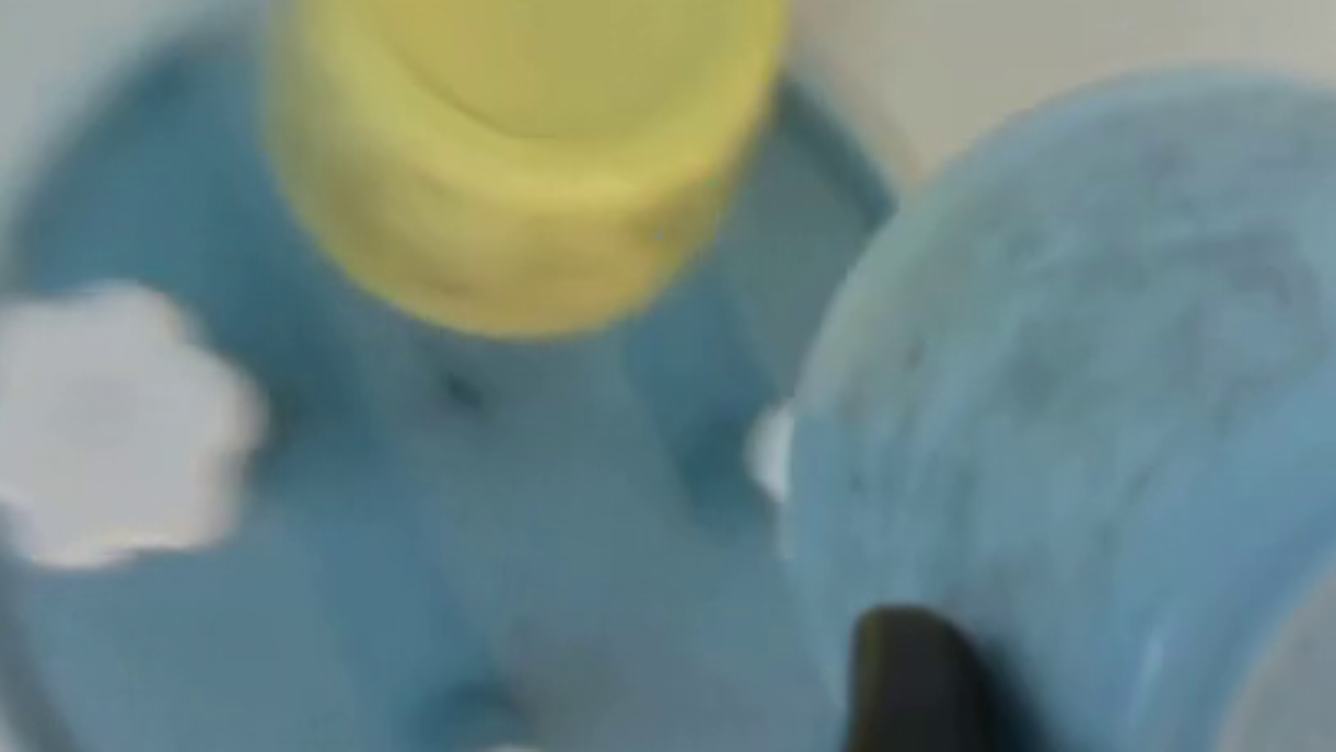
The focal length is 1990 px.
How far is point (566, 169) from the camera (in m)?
0.245
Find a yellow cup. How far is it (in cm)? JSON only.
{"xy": [530, 31], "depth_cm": 24.0}
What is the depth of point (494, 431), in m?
0.375
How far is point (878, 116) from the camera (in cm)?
39.0
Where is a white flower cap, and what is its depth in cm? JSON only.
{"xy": [106, 431], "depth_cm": 23.1}
